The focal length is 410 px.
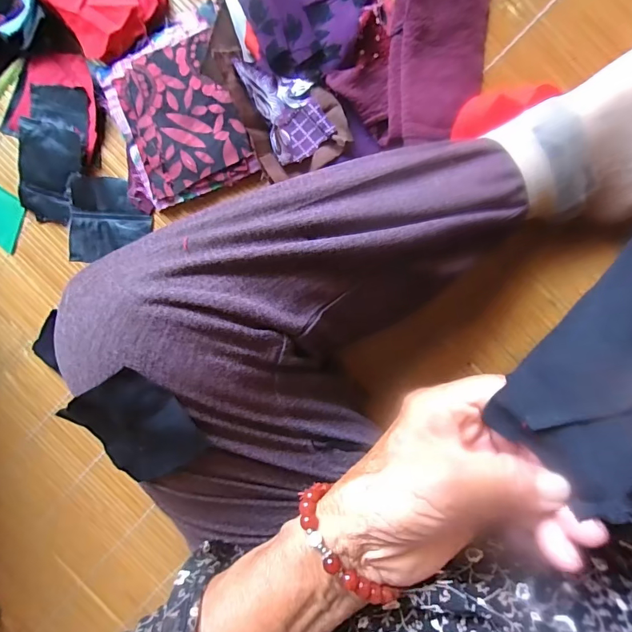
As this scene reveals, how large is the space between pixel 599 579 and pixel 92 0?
51.3 centimetres

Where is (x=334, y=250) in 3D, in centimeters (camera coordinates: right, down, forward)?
(1.0, -3.7, 23.2)

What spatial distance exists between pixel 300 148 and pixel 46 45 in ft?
0.745

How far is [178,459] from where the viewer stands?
230mm

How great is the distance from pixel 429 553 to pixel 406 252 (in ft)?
0.528

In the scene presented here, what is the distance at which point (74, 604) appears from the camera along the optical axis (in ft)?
1.392

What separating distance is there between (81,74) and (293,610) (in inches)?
16.18

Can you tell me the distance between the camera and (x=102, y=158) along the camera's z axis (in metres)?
0.356

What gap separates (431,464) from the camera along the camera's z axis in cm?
18.2

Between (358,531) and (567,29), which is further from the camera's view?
(567,29)

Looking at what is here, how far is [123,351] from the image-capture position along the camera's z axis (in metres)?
0.204

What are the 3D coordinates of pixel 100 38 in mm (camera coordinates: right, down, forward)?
(-170, -219, 324)

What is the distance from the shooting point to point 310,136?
1.086 feet

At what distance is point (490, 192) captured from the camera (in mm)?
266

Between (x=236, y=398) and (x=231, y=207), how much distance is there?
0.112 meters

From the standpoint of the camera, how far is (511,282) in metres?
0.339

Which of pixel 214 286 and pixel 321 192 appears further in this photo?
pixel 321 192

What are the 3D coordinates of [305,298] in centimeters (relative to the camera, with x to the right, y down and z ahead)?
(-0.6, -1.0, 24.2)

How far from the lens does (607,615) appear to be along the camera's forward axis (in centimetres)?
20.3

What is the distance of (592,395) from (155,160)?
34.1cm

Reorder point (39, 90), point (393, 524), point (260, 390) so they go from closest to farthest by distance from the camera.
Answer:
1. point (393, 524)
2. point (260, 390)
3. point (39, 90)

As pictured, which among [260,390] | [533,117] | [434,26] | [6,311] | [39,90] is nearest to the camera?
[260,390]

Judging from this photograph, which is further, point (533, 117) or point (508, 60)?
point (508, 60)
